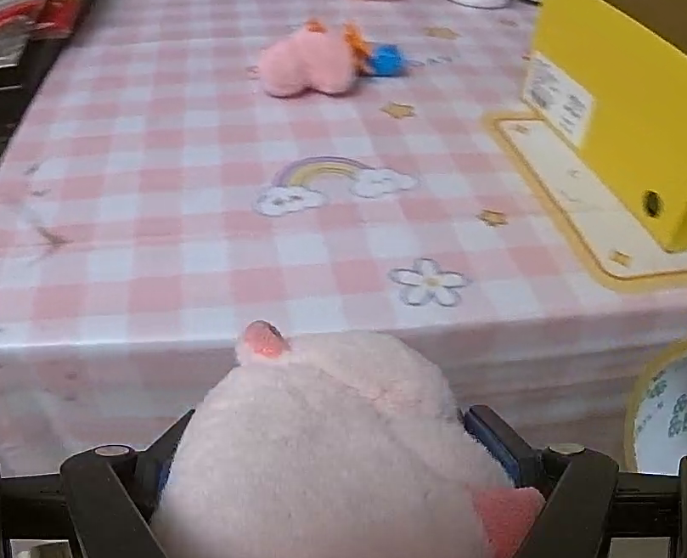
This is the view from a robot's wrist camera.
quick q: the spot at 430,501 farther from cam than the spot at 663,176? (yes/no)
No.
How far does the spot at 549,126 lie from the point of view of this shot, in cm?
Approximately 48 cm.
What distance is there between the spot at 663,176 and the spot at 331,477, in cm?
About 35 cm apart.
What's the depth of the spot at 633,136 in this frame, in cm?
Close to 39 cm.
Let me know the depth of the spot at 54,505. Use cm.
Depth: 9 cm.
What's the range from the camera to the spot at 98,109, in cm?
Roughly 46 cm.
